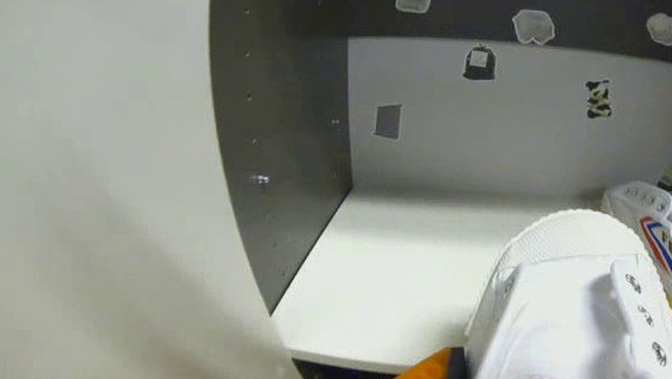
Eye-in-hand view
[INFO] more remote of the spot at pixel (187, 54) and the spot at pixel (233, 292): spot at pixel (233, 292)
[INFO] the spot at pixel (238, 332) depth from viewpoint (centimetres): 22
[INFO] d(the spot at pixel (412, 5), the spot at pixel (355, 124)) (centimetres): 17
